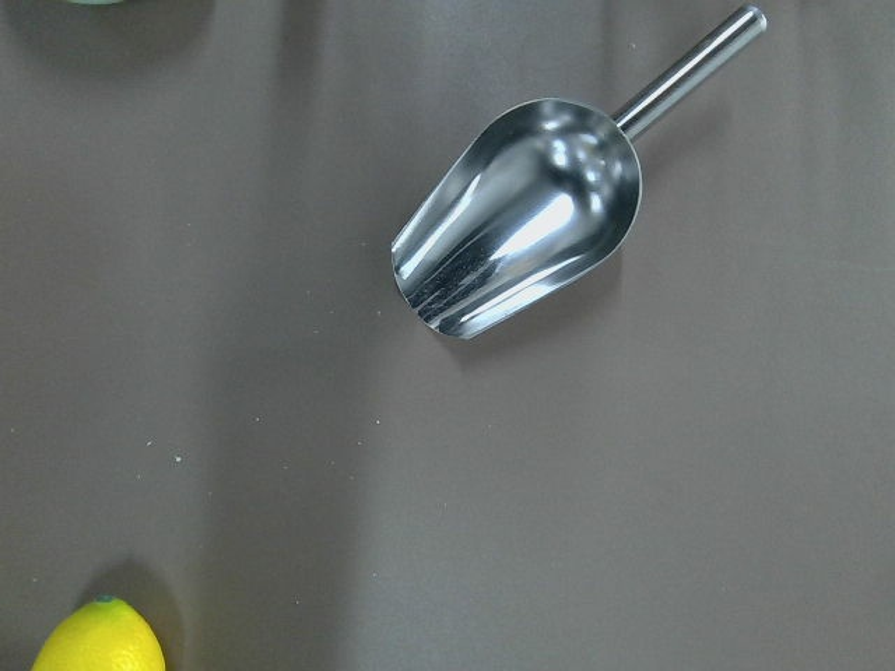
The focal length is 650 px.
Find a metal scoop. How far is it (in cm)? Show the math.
Pixel: (536, 203)
Edges: (528, 102), (637, 210)
Size in pixels = √((637 - 528)² + (210 - 102)²) = 153 px
True size ≈ 8.1 cm
Depth = focal length × true size / size in pixels = 650 × 8.1 / 153 = 34.4 cm
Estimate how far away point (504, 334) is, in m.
0.38
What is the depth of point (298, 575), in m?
0.37
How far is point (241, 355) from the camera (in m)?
0.38
